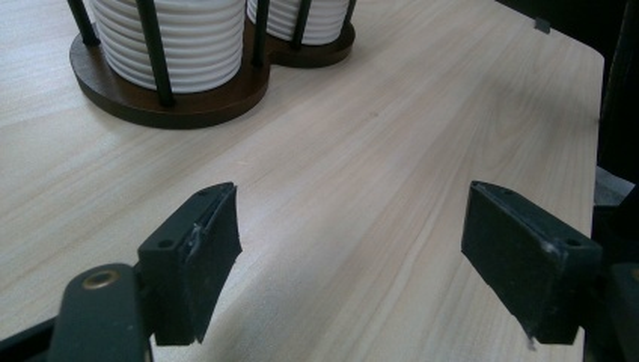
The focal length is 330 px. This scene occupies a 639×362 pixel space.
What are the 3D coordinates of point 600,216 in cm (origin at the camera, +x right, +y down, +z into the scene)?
(28.3, 3.5, 32.7)

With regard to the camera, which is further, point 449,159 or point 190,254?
point 449,159

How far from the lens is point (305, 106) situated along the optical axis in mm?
211

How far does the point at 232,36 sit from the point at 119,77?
0.206 ft

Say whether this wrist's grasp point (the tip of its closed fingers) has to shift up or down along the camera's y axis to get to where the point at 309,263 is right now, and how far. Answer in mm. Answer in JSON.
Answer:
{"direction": "down", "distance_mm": 28}

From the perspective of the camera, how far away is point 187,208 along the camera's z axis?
79 millimetres

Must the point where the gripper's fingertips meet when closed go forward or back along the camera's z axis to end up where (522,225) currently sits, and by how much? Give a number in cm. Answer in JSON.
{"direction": "back", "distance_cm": 4.2}

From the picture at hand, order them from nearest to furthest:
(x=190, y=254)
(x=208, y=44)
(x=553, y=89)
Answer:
(x=190, y=254) < (x=208, y=44) < (x=553, y=89)

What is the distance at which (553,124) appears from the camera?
0.283 metres

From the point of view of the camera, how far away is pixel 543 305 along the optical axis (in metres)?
0.065

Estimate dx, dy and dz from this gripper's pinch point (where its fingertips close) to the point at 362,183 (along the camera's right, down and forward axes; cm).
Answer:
(1.4, -0.6, 6.7)

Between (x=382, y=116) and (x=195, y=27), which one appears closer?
(x=195, y=27)

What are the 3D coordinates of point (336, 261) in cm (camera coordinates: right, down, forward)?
(0.8, 3.6, 14.7)

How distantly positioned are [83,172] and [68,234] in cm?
3.1

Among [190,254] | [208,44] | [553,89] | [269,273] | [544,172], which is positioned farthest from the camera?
[553,89]

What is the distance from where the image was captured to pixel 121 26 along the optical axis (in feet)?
0.484

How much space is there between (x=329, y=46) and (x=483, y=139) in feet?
0.435

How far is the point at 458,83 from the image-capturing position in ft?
0.931

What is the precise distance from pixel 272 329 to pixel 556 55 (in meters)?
0.471

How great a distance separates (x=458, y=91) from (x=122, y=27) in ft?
0.797

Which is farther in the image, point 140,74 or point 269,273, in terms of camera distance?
point 140,74

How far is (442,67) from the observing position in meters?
0.295

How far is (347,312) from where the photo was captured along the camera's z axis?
0.437ft

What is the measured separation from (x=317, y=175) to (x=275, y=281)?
0.063 m

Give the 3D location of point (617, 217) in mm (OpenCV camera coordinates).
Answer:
(289, 36, 315)

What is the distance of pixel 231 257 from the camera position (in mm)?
95

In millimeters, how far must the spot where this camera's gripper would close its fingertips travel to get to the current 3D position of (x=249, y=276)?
53
